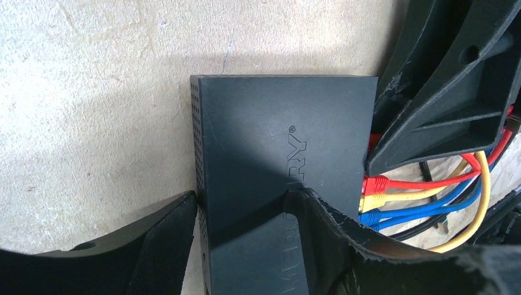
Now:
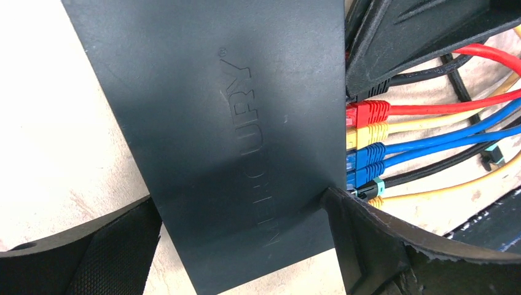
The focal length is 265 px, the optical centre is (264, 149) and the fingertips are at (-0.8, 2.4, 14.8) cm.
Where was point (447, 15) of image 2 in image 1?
[443, 131]
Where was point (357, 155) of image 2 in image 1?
[361, 217]
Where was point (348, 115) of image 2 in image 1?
[363, 185]
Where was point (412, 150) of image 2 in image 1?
[397, 217]
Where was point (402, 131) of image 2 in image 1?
[394, 200]
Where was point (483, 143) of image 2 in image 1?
[440, 215]
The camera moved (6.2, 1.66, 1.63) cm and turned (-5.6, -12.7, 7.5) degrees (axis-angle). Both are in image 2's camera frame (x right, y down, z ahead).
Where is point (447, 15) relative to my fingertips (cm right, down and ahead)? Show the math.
Same point in image 1: (443, 131)
Lens distortion: small
Without the rotation = (443, 131) rotated by (5.6, 12.7, -7.5) degrees = (543, 65)
Disparity in x = 543 − 447 = 96 px
Pixels from centre = 543 − 264 = 279 px
Depth = (focal length × move right − pixels from centre × move ahead) / disparity = (265 × 6.2 − 279 × 1.63) / 96 = (1643 − 454.77) / 96 = 1188.23 / 96 = 12.4 cm
Right of the camera = (x − centre x) × depth / focal length = (447 − 264) × 12.4 / 265 = 8.6 cm
Down from the camera = (y − centre y) × depth / focal length = (15 − 149) × 12.4 / 265 = -6.3 cm
Offset = (right, down, depth) − fingertips = (8.6, -6.3, 12.4) − (-0.8, 2.4, 14.8) = (9.4, -8.7, -2.4) cm
Would the fingertips close on that exact spot? no
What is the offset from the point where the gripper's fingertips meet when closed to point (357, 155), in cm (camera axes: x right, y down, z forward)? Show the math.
Same point in image 1: (361, 217)
Lens distortion: small
Without the rotation = (361, 217) rotated by (5.6, 12.7, -7.5) degrees = (440, 178)
Disparity in x = 440 − 357 = 83 px
Pixels from centre = 440 − 264 = 176 px
Depth = (focal length × move right − pixels from centre × move ahead) / disparity = (265 × 6.2 − 176 × 1.63) / 83 = (1643 − 286.88) / 83 = 1356.12 / 83 = 16.3 cm
Right of the camera = (x − centre x) × depth / focal length = (357 − 264) × 16.3 / 265 = 5.7 cm
Down from the camera = (y − centre y) × depth / focal length = (155 − 149) × 16.3 / 265 = 0.4 cm
Offset = (right, down, depth) − fingertips = (5.7, 0.4, 16.3) − (-0.8, 2.4, 14.8) = (6.5, -2.0, 1.5) cm
Would the fingertips close on that exact spot? no
